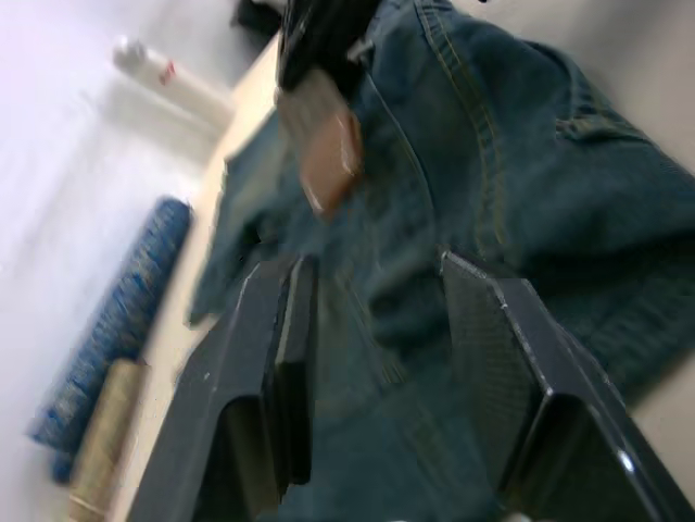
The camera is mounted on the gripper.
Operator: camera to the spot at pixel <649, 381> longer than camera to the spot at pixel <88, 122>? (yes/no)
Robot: No
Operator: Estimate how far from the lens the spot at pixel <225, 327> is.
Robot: About 6.6 centimeters
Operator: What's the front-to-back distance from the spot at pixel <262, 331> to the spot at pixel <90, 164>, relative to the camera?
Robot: About 62.2 centimeters
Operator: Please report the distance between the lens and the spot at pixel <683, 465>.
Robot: About 9.7 centimeters
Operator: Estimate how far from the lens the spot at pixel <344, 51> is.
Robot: About 21.3 centimeters
